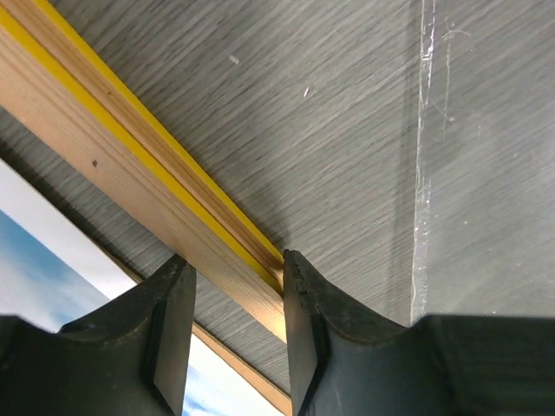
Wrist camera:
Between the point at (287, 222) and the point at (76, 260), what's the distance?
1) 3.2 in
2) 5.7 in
1

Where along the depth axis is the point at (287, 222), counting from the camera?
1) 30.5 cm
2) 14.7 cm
2

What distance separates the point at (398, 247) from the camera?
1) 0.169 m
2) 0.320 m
1

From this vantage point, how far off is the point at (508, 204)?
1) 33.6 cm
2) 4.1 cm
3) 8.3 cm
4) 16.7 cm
4

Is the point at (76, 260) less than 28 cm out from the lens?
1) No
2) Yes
2

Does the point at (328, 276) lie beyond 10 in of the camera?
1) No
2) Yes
1

